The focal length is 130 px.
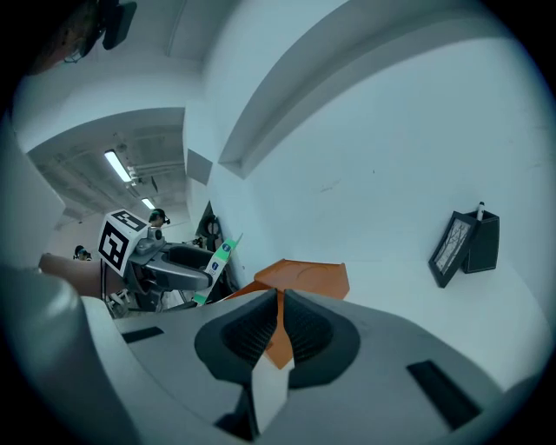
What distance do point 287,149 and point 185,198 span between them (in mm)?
5292

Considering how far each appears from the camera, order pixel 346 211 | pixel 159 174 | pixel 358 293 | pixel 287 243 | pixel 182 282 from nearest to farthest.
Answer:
pixel 182 282
pixel 358 293
pixel 346 211
pixel 287 243
pixel 159 174

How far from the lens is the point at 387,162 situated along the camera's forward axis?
0.301 metres

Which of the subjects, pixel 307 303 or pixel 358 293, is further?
pixel 358 293

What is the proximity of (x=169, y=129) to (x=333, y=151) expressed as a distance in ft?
9.740

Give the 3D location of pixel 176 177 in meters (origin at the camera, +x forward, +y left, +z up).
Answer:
(3.341, 3.128, 1.401)

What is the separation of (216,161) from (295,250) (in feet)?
2.716

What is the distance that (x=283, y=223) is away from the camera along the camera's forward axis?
0.737 m

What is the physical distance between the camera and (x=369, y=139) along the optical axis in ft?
1.047

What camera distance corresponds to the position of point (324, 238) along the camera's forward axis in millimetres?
549

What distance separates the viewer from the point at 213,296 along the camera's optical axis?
868 mm

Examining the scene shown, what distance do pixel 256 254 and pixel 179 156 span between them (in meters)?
3.345

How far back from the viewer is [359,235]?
0.428 metres

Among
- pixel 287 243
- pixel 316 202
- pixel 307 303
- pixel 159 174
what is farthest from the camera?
pixel 159 174

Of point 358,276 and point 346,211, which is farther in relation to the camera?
point 346,211

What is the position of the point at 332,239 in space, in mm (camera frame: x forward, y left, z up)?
(519, -223, -68)

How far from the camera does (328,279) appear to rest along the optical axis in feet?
0.907

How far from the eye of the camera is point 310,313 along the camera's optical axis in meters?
0.069

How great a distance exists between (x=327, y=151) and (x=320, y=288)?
454mm

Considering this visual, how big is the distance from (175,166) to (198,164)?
2.745 m

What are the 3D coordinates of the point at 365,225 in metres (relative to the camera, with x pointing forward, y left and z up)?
(0.403, -0.299, -0.008)

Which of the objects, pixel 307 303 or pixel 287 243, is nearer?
pixel 307 303

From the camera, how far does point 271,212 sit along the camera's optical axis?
0.799m
